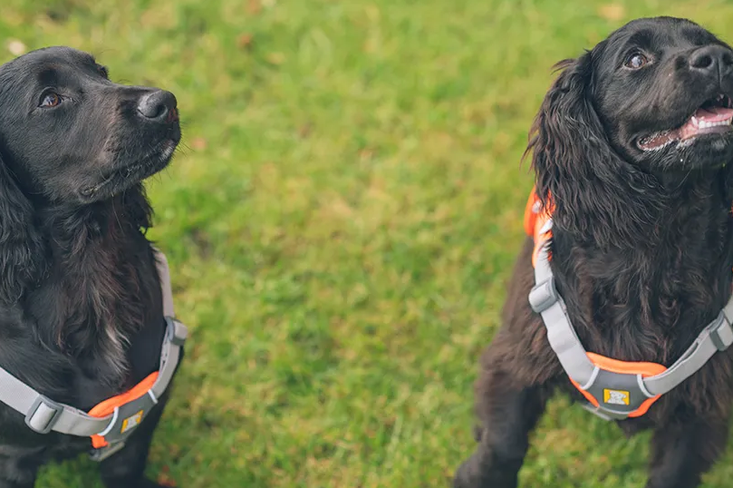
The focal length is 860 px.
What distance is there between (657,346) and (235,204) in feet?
7.91

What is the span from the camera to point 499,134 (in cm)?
481

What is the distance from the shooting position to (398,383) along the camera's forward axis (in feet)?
12.7

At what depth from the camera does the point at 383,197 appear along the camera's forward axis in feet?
14.9

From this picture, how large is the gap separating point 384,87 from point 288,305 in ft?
5.07

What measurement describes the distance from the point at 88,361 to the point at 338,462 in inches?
49.9

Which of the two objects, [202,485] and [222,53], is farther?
[222,53]

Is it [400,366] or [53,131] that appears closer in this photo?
[53,131]

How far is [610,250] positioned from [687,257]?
0.24 m

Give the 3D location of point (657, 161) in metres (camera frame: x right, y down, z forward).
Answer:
(0.88, -0.25, 2.63)

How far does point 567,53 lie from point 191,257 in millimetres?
2555

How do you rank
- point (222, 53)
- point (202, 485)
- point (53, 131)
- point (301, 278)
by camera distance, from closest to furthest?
point (53, 131), point (202, 485), point (301, 278), point (222, 53)

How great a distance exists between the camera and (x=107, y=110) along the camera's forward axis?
106 inches

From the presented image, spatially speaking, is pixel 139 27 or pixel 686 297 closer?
pixel 686 297

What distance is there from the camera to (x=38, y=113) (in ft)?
8.84

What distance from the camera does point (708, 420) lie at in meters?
2.99

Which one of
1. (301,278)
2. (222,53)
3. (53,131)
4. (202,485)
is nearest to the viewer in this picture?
(53,131)

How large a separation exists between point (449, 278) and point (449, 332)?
0.29 m

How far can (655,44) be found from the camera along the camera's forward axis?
275 cm

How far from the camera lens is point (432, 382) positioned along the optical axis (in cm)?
389

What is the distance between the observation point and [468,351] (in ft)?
13.0

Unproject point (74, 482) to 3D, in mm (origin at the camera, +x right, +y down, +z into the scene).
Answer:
(-1182, 964, 3476)

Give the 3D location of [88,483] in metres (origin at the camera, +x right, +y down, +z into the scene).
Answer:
(-1.14, 0.98, 3.50)
